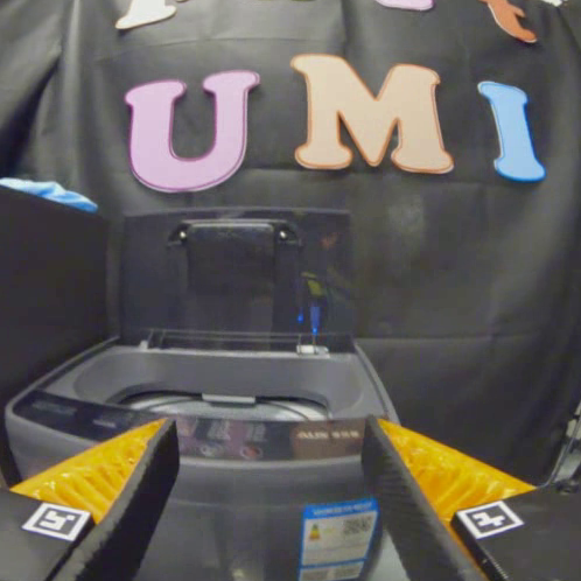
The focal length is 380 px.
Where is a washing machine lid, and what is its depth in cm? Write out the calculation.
Pixel: (237, 273)
Edges: (121, 277), (352, 280)
Span in pixels = √((352 − 121)² + (280 − 277)²) = 231 px
Actual span ≈ 40.2 cm
Depth = focal length × actual span ÷ span in pixels = 380 × 40.2 ÷ 231 = 66.1 cm
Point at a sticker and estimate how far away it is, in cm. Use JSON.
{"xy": [341, 524], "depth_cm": 26.7}
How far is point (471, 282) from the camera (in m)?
0.763
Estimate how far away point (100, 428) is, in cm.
30.4
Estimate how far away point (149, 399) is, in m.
0.551
